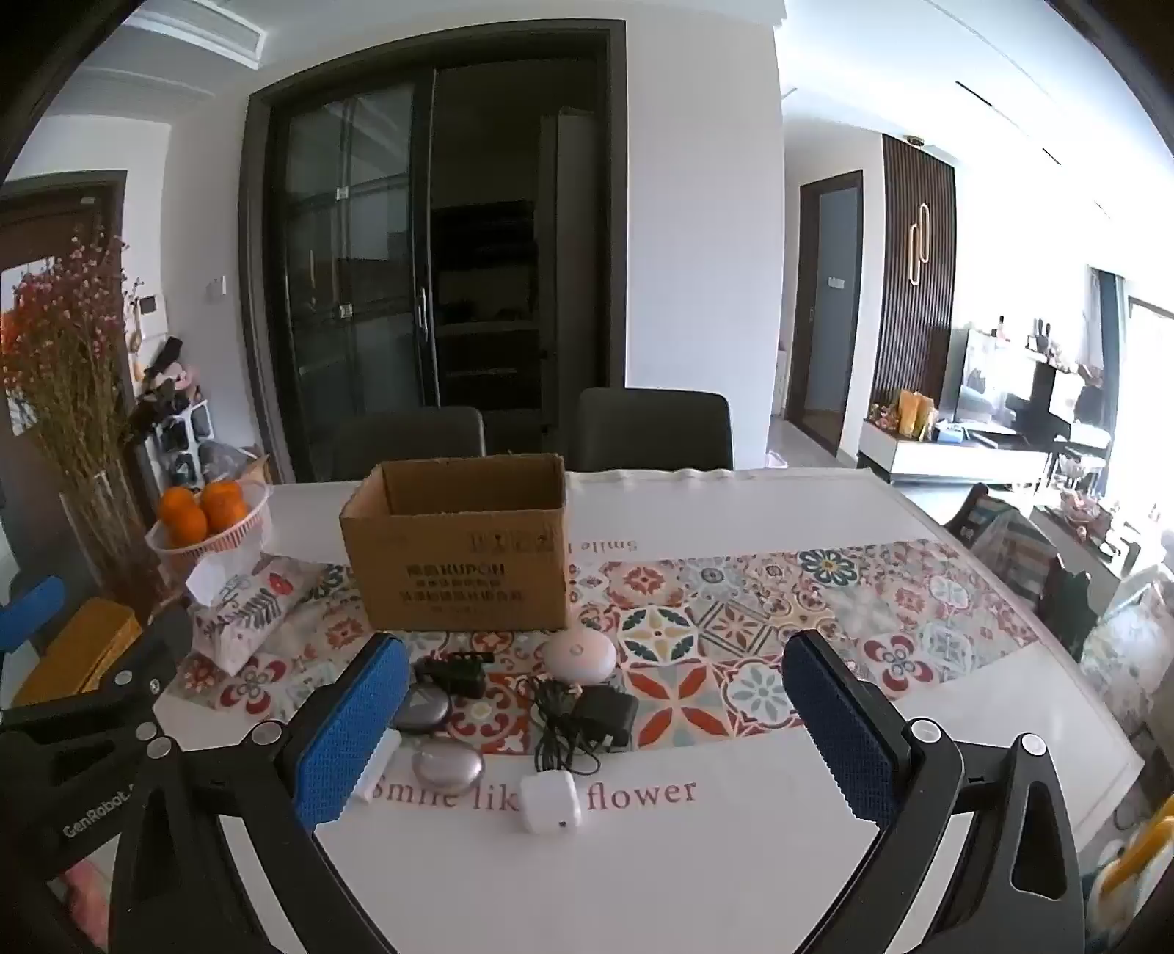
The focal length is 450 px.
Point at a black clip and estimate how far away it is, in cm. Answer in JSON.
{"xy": [458, 673], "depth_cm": 39.7}
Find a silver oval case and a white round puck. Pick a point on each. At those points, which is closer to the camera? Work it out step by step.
Silver oval case: pixel (445, 768), depth ≈ 30.1 cm
White round puck: pixel (580, 656), depth ≈ 41.5 cm
Comparison: 30.1 < 41.5
Answer: silver oval case
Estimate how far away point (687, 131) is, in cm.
117.6
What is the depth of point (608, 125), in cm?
119.6
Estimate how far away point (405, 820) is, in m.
0.277
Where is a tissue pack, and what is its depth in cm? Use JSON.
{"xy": [248, 610], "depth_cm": 41.1}
